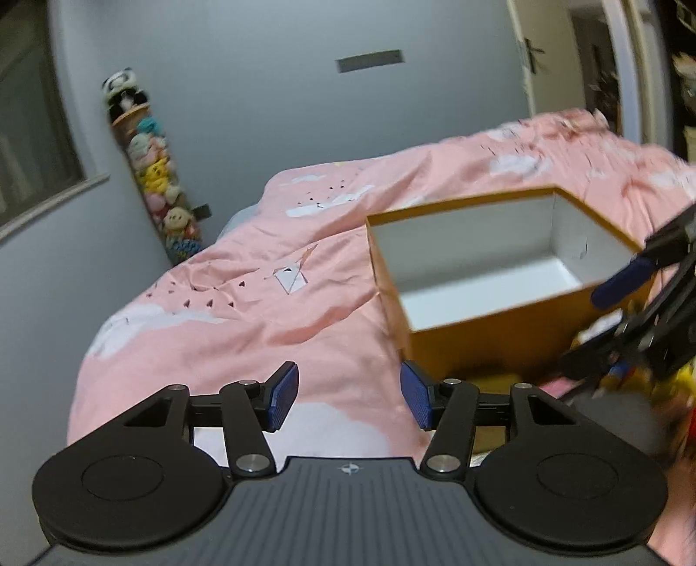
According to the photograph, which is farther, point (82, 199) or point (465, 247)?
point (82, 199)

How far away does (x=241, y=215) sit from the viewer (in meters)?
1.201

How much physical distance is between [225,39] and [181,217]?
3.920 ft

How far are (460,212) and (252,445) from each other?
16.55 inches

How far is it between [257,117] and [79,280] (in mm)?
1411

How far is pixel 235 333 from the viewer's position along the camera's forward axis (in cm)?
35.2

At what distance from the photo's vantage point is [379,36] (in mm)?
1614

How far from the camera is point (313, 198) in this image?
0.919 meters

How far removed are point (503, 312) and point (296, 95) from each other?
201.1 centimetres

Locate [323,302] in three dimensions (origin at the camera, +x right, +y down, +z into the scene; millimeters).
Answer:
(-35, 18, 440)

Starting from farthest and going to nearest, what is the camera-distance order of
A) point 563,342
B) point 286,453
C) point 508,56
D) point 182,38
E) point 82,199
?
point 508,56, point 182,38, point 82,199, point 563,342, point 286,453

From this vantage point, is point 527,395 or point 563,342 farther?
point 563,342

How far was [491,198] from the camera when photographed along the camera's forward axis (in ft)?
1.352

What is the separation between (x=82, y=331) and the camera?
103.4cm

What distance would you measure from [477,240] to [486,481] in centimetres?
44.4

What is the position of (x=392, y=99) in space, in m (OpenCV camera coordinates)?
(0.281, -1.230, 1.837)

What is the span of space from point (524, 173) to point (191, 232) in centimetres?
192.1

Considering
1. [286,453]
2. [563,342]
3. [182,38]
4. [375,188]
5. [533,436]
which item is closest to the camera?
[533,436]

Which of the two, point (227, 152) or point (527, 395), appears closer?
point (527, 395)

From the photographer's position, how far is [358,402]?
260 mm

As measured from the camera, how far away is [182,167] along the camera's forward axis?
1.839 m

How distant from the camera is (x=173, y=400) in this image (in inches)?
3.23

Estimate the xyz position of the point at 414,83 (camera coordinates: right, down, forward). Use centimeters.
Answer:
(42.8, -134.2, 178.7)
